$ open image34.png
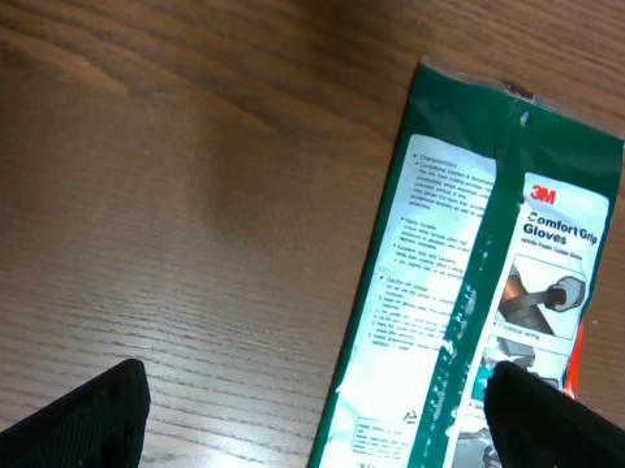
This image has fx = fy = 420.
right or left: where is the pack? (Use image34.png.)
right
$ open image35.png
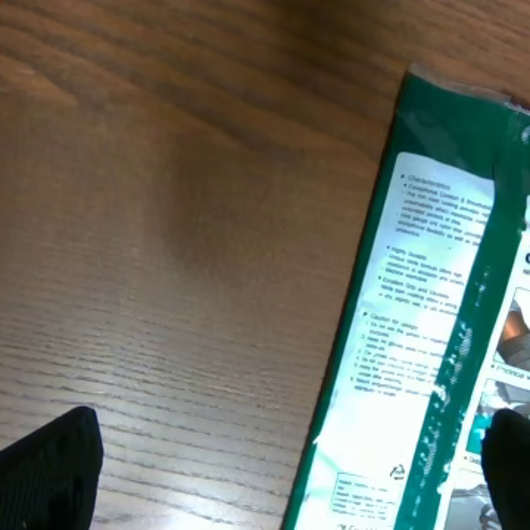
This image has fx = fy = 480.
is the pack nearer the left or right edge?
right
